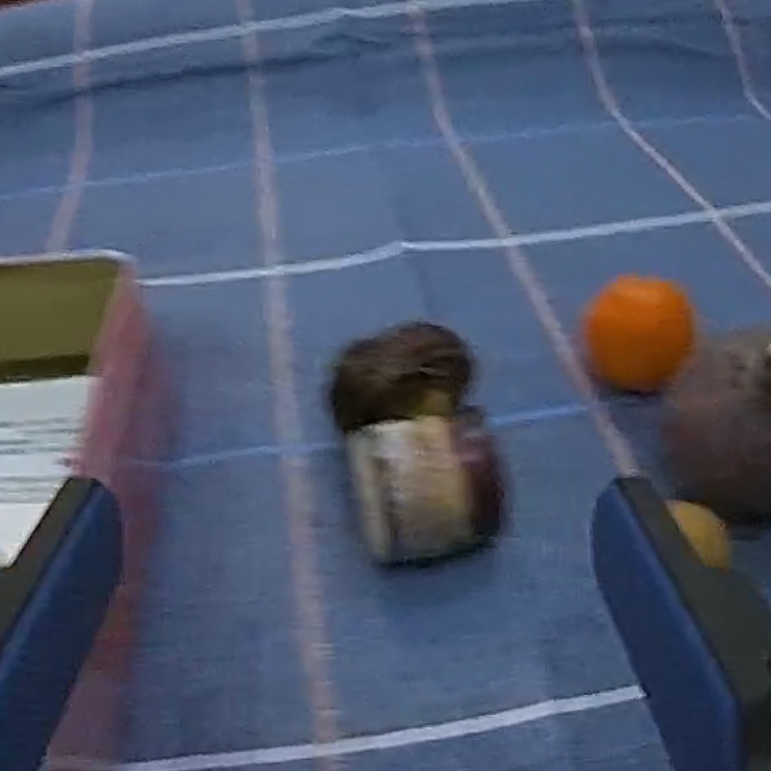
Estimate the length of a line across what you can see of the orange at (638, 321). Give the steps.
Actual span ≈ 3.4 cm
Edges: (638, 275), (638, 391)
Span in pixels = 391 − 275 = 116 px
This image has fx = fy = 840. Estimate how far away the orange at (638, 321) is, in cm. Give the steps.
Depth = focal length × actual span ÷ span in pixels = 840 × 3.4 ÷ 116 = 24.6 cm
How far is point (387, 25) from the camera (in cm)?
41.9
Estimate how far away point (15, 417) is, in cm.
24.1
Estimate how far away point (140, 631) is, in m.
0.179
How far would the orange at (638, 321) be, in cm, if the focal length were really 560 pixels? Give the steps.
Depth = focal length × actual span ÷ span in pixels = 560 × 3.4 ÷ 116 = 16.4 cm
